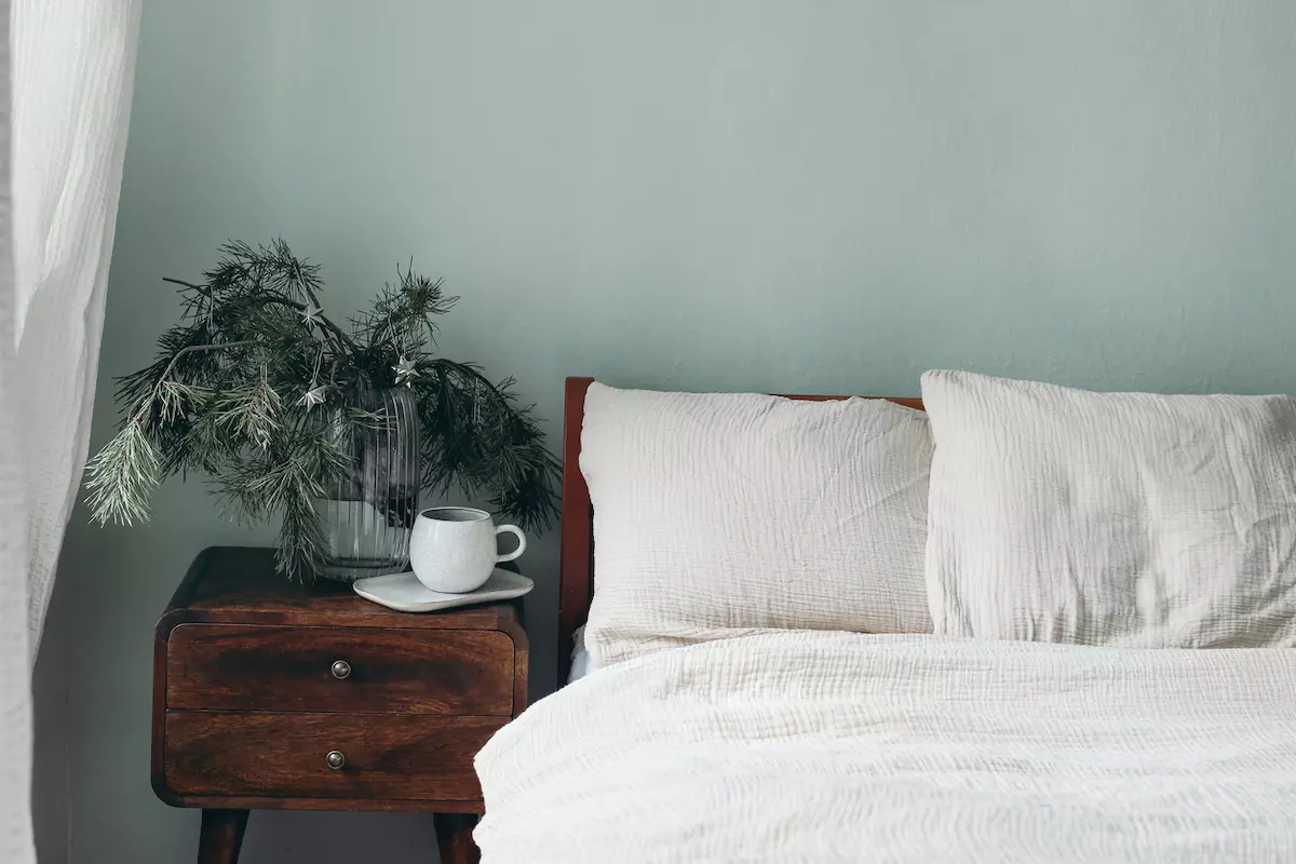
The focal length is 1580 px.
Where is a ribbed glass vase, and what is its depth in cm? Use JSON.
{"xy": [375, 491], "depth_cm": 196.3}
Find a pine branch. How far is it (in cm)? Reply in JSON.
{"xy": [297, 437], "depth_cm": 190.7}
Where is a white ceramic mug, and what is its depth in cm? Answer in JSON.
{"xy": [458, 548], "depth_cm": 190.4}
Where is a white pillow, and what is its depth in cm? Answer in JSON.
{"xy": [752, 515], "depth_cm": 189.3}
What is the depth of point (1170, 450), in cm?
191.7
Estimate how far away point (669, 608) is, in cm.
183.6
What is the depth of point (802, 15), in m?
2.153
